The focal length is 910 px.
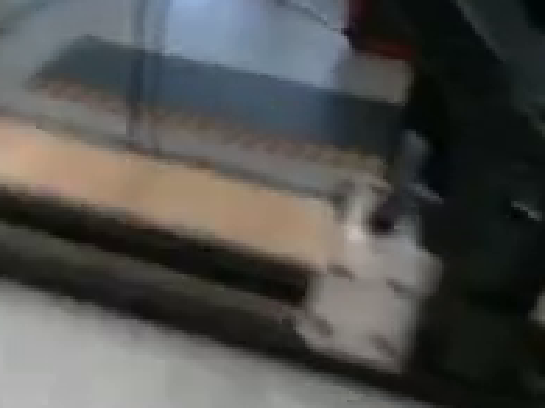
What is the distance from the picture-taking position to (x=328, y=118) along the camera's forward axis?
245.4 cm

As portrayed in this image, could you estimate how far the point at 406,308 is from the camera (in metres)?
0.470

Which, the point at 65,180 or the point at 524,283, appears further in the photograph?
the point at 65,180

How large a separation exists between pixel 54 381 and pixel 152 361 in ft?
0.168

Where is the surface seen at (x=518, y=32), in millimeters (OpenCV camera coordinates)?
(106, -73, 420)

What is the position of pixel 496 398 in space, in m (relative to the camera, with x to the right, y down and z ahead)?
(0.109, 0.096, 0.449)

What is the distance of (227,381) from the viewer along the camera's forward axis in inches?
17.54

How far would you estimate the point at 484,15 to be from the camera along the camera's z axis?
416 mm

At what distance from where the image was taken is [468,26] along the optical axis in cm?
41.7

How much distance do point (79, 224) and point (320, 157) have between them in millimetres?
1763

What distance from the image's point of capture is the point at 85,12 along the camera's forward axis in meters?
3.044

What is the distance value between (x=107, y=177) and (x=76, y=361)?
0.175 meters

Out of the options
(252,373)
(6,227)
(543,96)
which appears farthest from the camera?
(6,227)

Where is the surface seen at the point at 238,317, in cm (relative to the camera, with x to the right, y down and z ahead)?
(-1.8, 6.0, 47.7)

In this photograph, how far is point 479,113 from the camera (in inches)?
16.13

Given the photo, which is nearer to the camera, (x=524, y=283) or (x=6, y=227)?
(x=524, y=283)

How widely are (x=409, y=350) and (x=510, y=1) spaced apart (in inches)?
6.67

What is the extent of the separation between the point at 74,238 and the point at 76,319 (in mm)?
71

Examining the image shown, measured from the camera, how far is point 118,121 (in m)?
2.392

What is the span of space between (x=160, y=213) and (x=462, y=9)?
22.4 centimetres

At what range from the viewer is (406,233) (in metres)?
0.519

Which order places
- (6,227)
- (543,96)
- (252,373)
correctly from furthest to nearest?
(6,227)
(252,373)
(543,96)

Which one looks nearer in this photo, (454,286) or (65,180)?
(454,286)
